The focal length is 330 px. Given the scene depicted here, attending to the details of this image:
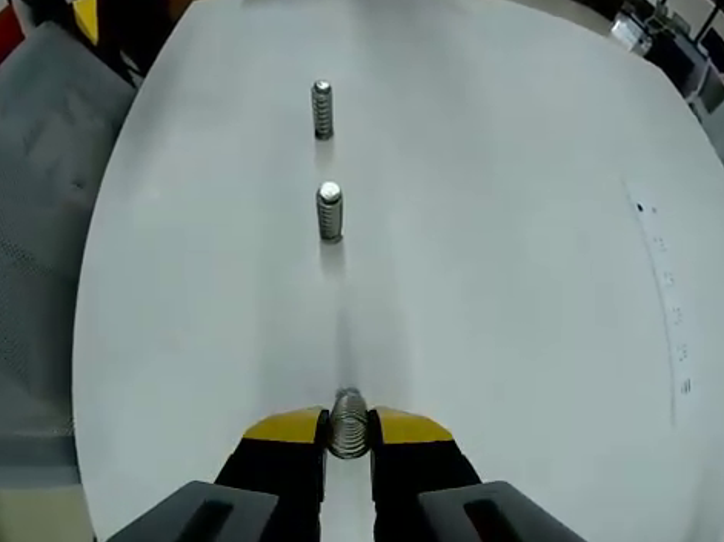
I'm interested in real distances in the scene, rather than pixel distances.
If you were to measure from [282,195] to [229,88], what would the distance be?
0.158 metres

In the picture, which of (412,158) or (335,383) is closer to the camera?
(335,383)

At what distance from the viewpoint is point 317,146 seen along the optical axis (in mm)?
258

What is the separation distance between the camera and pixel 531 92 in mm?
315

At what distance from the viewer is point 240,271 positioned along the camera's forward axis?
219 millimetres

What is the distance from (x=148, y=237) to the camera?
22.2 centimetres

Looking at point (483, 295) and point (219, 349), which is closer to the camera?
point (219, 349)

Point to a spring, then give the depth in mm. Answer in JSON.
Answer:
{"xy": [348, 429], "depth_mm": 109}

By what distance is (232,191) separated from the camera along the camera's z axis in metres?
0.240

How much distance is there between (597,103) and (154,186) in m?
0.561

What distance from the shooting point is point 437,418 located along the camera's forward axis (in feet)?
0.644

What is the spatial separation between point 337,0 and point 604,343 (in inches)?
21.44

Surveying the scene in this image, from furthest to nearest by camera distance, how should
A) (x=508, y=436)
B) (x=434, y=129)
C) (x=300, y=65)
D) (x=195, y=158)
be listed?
1. (x=300, y=65)
2. (x=434, y=129)
3. (x=195, y=158)
4. (x=508, y=436)

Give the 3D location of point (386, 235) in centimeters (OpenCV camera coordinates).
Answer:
(1.8, -2.6, 23.5)

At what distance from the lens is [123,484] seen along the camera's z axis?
0.156m

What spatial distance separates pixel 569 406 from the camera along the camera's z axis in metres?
0.202

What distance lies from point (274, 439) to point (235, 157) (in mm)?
236

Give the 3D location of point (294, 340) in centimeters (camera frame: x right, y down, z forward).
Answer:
(-4.4, 4.5, 20.6)
